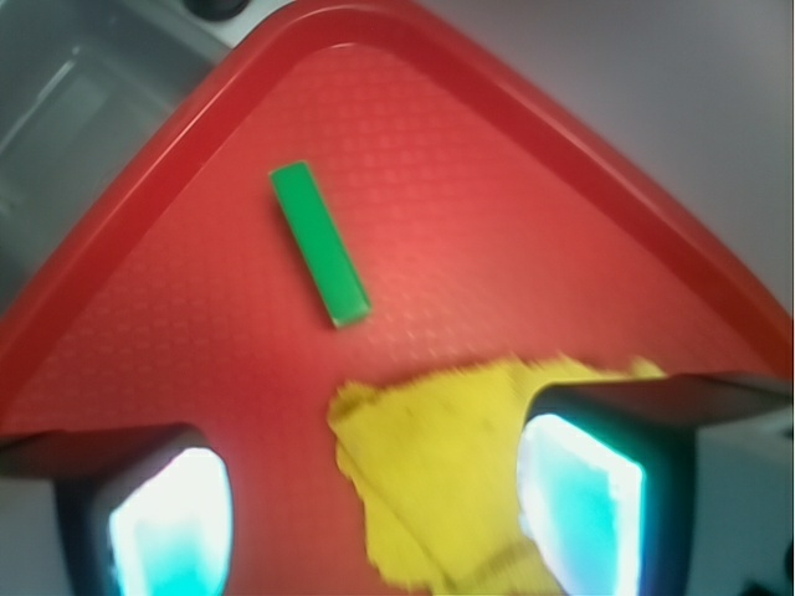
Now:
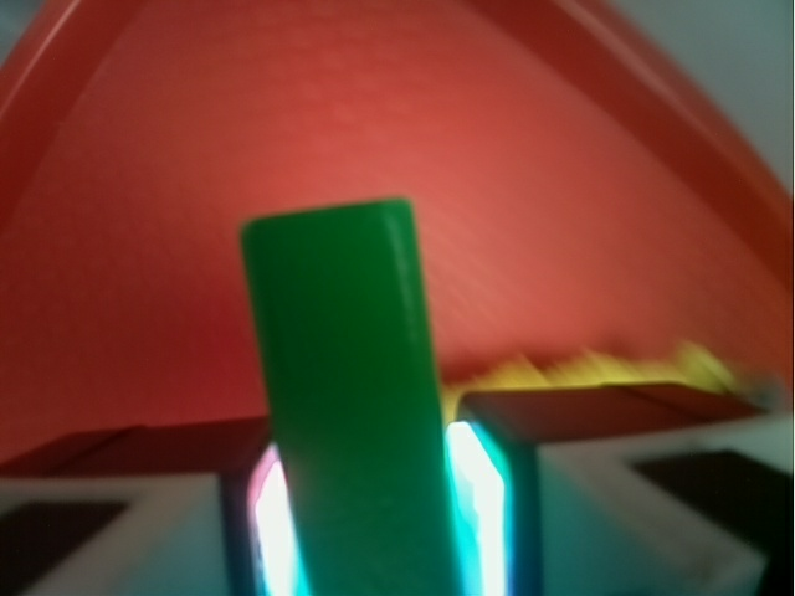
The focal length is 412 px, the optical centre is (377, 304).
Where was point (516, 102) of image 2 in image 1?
[511, 178]
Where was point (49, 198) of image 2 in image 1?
[198, 210]
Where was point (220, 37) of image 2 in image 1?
[324, 124]
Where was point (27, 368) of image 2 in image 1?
[159, 322]
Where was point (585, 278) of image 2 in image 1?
[558, 300]
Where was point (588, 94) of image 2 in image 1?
[562, 176]
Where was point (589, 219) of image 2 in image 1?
[561, 259]
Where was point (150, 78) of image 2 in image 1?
[277, 144]
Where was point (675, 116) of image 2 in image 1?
[627, 193]
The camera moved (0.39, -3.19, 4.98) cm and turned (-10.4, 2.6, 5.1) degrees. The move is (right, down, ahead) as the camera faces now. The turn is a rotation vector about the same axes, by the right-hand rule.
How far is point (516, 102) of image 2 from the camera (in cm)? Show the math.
Same point in image 1: (511, 178)
Lens distortion: small
With the camera's turn undone = (511, 178) rotated by (10.4, -2.6, -5.1) degrees = (484, 81)
Shift in x = 484 - 516 = -32 px
Pixels from centre = 484 - 377 = 107 px
Depth = (focal length * move right - pixels from centre * move ahead) / shift = (412 * 0.39 - 107 * 4.98) / (-32) = (160.68 - 532.86) / (-32) = -372.18 / (-32) = 11.6 cm
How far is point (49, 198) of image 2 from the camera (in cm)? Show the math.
Same point in image 1: (198, 210)
Lens distortion: too large to triangulate
Depth ~ 10.5 cm
